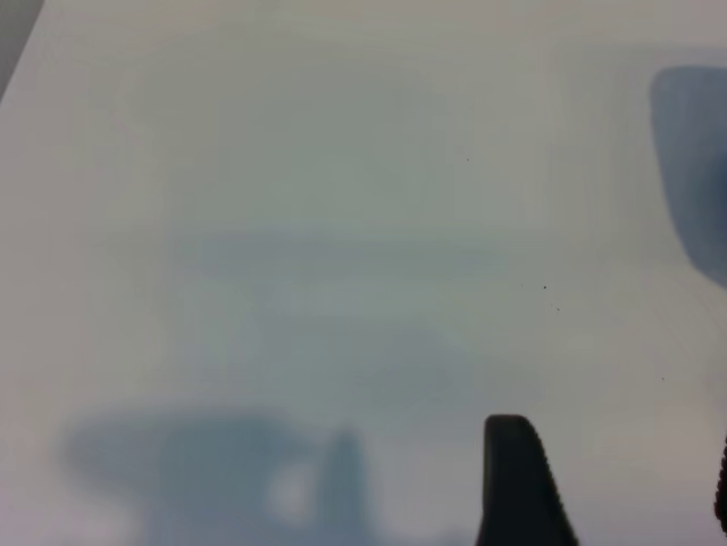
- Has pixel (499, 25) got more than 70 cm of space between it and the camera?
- No.
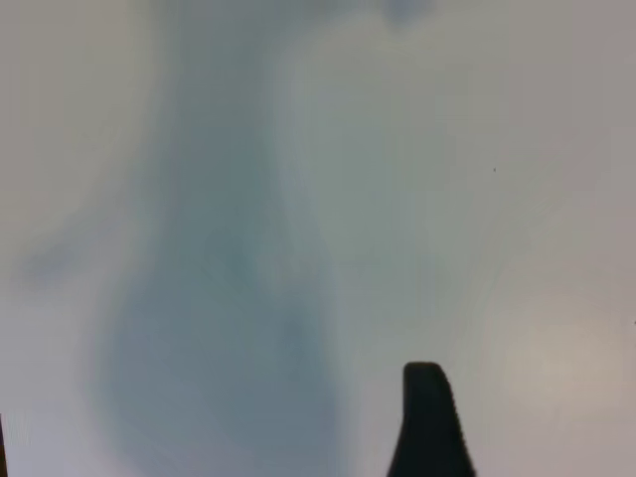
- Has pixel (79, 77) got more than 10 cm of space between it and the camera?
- Yes.
